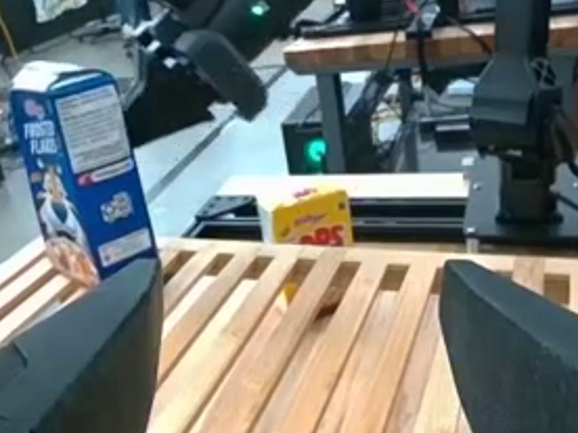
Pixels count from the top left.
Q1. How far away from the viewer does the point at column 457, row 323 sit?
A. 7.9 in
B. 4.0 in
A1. B

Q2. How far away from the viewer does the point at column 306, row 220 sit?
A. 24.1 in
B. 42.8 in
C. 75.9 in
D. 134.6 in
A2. A

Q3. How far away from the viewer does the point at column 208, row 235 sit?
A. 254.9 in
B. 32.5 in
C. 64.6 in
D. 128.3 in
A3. B

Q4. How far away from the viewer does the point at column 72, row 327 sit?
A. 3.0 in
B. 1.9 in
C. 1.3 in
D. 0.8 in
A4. A

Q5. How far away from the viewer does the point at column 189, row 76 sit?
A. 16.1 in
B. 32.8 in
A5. A

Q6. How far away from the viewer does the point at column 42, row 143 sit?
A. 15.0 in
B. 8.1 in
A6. A

